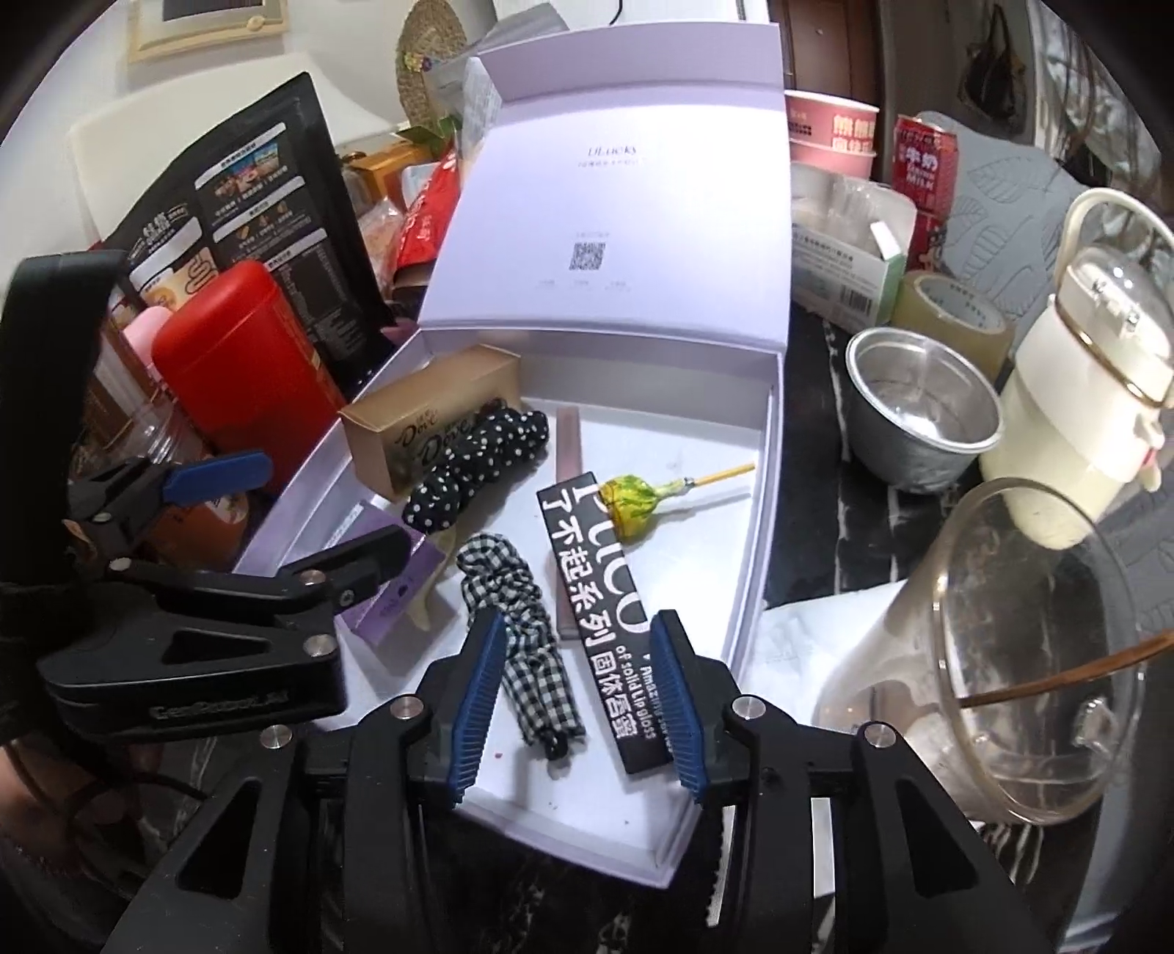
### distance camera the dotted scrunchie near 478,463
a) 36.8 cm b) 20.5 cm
b) 20.5 cm

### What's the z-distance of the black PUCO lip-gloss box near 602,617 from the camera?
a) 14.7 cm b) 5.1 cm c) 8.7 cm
a) 14.7 cm

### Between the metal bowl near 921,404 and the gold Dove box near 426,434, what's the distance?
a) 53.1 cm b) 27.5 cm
b) 27.5 cm

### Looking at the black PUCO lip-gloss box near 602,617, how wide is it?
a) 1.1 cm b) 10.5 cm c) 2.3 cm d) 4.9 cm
c) 2.3 cm

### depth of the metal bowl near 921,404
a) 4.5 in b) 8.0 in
b) 8.0 in

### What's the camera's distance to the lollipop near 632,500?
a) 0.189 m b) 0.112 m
a) 0.189 m

